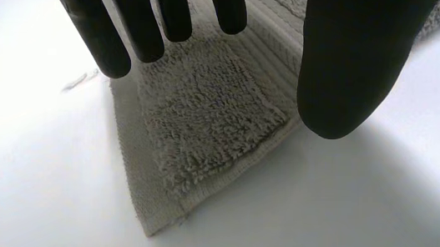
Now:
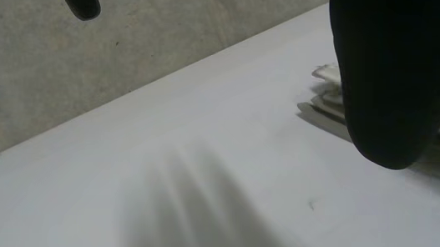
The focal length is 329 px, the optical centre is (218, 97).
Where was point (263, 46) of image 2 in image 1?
out of view
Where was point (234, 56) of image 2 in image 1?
out of view
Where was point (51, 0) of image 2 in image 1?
out of view
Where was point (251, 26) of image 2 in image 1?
out of view
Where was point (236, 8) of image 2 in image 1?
out of view
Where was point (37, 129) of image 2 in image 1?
out of view
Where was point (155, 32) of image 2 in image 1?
out of view
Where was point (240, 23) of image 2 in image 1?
out of view
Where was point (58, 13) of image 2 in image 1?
out of view
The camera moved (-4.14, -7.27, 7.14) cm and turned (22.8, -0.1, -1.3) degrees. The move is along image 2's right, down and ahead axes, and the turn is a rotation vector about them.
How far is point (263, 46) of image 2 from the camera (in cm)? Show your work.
Same point in image 1: out of view, so can't triangulate
Depth by eye ≈ 64.4 cm
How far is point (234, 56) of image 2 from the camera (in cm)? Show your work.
Same point in image 1: out of view, so can't triangulate
Depth by eye ≈ 65.1 cm
